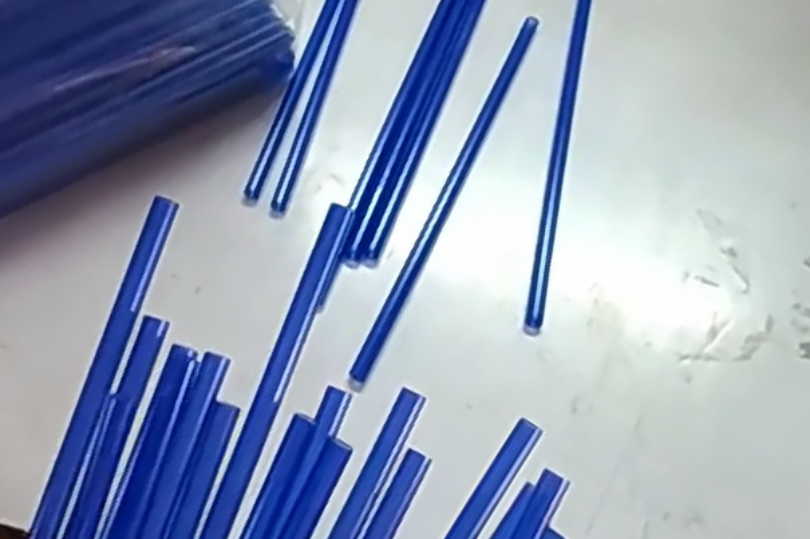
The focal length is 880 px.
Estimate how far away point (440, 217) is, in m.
0.466
